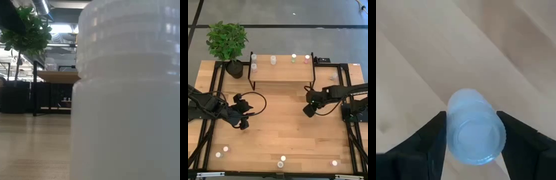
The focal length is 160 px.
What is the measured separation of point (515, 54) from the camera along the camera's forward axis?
0.626ft

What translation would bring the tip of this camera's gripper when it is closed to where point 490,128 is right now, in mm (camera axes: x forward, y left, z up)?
(-24, -7, -3)

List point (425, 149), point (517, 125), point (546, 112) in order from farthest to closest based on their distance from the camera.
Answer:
1. point (546, 112)
2. point (517, 125)
3. point (425, 149)

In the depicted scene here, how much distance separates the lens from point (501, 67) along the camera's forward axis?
0.194 metres

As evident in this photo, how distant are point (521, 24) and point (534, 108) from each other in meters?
0.099

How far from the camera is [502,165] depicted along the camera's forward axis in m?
0.201

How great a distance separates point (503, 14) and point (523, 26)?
0.089 feet

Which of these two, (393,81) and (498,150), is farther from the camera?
(393,81)

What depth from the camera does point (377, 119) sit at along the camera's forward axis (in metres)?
0.223

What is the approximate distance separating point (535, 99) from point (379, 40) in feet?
0.712

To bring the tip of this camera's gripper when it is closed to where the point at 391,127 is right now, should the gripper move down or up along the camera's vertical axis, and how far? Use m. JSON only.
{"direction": "down", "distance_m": 0.035}

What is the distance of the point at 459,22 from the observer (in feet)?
0.649

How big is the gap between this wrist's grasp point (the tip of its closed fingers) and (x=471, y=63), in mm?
102

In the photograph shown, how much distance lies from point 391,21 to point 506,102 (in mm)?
185

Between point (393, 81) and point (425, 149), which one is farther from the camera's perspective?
point (393, 81)

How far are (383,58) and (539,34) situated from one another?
0.201m

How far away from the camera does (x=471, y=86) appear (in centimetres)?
20.1

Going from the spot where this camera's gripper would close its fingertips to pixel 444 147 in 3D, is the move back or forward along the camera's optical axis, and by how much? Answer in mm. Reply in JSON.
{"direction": "back", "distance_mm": 26}

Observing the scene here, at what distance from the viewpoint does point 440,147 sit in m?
0.074

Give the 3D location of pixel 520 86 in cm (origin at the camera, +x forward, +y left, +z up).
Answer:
(19.2, -6.4, 0.4)

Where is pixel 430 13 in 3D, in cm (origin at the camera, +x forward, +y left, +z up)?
(20.2, 4.5, 9.8)

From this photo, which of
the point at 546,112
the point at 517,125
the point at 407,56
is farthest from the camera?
the point at 407,56

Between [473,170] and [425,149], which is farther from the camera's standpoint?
[473,170]

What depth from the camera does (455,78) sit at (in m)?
0.203

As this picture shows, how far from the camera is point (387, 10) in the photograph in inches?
8.29

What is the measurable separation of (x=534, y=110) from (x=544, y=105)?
12mm

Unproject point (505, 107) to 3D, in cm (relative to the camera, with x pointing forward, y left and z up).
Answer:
(19.6, -4.7, -2.1)
